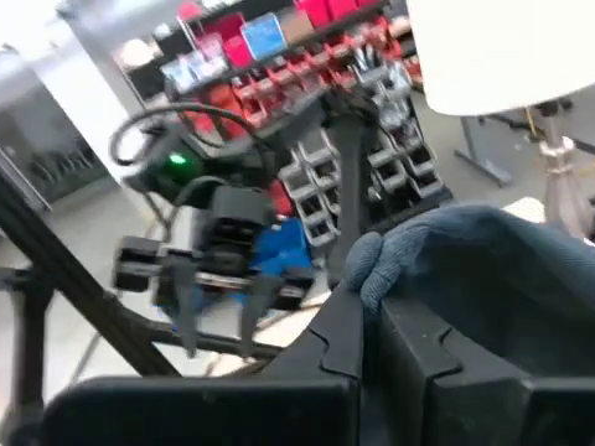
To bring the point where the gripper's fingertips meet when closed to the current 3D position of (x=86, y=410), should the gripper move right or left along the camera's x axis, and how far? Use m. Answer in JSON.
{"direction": "left", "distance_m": 0.036}

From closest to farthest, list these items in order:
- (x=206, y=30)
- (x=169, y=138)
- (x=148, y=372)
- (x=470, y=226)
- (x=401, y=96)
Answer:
1. (x=470, y=226)
2. (x=169, y=138)
3. (x=148, y=372)
4. (x=401, y=96)
5. (x=206, y=30)

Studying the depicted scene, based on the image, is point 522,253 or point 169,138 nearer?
point 522,253

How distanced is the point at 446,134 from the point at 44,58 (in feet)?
14.89

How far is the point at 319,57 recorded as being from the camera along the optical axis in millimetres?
2128

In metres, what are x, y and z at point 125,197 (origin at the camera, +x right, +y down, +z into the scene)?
(-2.188, -0.325, 5.241)

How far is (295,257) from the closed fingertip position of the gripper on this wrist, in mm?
2360

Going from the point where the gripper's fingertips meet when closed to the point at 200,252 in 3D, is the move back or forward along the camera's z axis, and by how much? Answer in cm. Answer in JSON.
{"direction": "forward", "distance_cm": 25.1}

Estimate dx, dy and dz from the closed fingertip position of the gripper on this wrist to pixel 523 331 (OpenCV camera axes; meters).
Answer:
(0.051, 0.014, 0.008)

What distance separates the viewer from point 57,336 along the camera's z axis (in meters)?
3.26

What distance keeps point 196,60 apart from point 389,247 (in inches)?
113.14

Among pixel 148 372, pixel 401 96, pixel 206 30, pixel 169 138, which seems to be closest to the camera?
pixel 169 138

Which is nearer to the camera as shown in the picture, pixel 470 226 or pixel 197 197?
pixel 470 226

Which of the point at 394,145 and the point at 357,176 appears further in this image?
the point at 394,145

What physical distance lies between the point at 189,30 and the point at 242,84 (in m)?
2.40

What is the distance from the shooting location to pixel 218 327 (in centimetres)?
236.9

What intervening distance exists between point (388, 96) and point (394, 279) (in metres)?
2.24

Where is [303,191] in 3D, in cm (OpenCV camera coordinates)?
(3.8, -18.6, 235.7)

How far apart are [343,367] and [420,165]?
7.873 ft

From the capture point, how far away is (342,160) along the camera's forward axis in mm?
625

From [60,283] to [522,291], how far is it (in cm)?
60.2

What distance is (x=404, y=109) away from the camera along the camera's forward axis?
7.255 ft

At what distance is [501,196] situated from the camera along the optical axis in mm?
2276

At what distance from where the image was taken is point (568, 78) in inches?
13.32

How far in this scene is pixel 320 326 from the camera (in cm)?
7.4

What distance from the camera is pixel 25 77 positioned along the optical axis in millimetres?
4760

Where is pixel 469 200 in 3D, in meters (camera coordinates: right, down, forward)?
(1.055, -0.141, 2.383)
